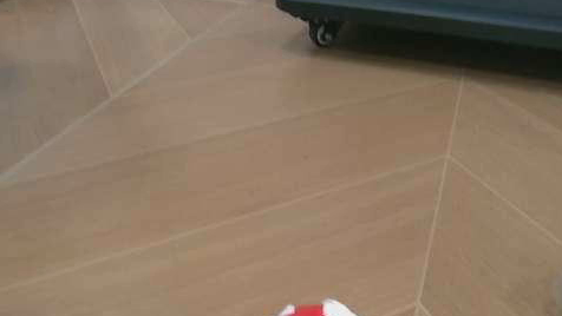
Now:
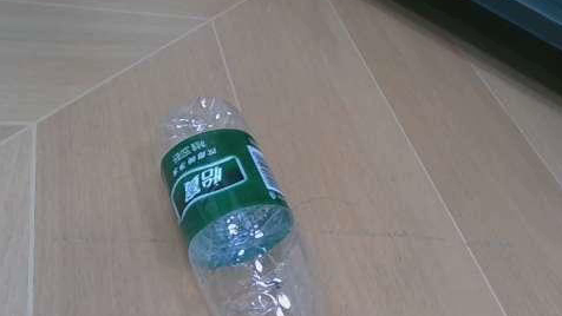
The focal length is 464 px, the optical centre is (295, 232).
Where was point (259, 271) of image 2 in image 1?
out of view
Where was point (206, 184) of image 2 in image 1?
out of view
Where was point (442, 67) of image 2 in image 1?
out of view
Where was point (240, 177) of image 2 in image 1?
out of view
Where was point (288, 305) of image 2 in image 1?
out of view
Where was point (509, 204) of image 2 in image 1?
out of view
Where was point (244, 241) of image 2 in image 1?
out of view
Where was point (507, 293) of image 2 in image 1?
out of view
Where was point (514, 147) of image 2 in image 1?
out of view
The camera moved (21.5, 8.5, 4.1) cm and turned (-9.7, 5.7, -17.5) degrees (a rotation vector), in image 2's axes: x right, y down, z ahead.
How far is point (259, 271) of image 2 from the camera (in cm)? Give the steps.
Same point in image 1: out of view, so can't triangulate
Depth ≈ 23.5 cm
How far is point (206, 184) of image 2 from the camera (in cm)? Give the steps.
Same point in image 1: out of view, so can't triangulate
Depth ≈ 24.0 cm
